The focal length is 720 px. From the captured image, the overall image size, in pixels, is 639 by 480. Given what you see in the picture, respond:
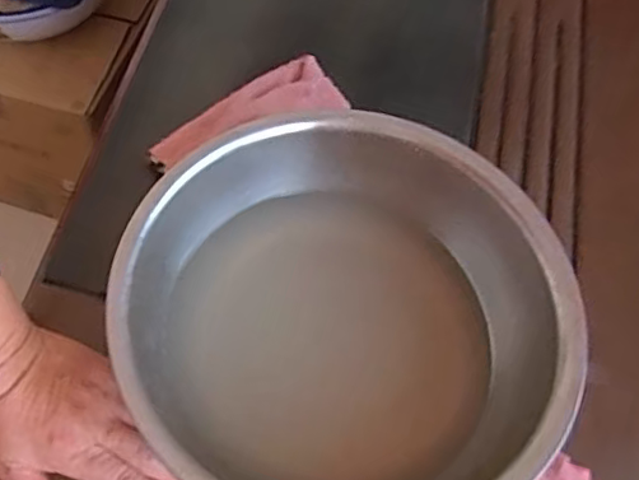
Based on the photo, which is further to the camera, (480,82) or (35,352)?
(480,82)

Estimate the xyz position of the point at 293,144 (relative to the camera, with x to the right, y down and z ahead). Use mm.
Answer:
(-18, -65, 488)

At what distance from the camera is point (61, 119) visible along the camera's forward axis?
1047mm

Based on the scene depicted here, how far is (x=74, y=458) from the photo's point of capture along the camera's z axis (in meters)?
0.42

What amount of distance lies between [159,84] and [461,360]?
33.1 centimetres

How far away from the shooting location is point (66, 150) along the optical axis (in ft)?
3.74

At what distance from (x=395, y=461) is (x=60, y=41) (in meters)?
0.88

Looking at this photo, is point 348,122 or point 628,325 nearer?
point 348,122

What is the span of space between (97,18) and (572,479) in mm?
945

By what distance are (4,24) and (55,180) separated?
0.34 metres

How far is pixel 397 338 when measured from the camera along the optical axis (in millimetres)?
499

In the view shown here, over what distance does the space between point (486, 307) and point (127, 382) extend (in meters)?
0.23

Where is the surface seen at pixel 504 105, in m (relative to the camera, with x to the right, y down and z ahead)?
(0.161, -0.120, 0.657)

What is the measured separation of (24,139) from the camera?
3.757ft

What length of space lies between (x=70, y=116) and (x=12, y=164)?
0.27 metres

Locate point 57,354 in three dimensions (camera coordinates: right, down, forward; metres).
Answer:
(-0.172, 0.076, 0.460)

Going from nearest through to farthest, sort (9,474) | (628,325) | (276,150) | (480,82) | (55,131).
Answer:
(9,474)
(276,150)
(628,325)
(480,82)
(55,131)

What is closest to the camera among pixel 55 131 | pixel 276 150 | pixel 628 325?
pixel 276 150

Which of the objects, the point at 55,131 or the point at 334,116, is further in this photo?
the point at 55,131

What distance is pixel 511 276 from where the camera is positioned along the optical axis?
469 mm

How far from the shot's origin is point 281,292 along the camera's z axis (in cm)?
50.2

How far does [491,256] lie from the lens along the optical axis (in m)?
0.48

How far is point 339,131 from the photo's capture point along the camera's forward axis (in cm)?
49.0
